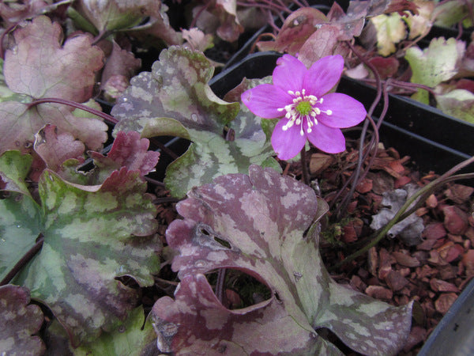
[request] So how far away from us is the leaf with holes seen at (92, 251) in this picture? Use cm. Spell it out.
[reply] ten centimetres
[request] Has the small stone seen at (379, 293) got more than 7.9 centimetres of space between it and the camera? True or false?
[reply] true
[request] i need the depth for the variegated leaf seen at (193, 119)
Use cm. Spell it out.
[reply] twelve centimetres
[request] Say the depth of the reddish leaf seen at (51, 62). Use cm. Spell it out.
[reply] thirteen centimetres
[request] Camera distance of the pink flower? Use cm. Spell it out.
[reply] ten centimetres
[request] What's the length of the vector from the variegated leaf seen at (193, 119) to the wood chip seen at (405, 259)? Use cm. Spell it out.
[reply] six centimetres
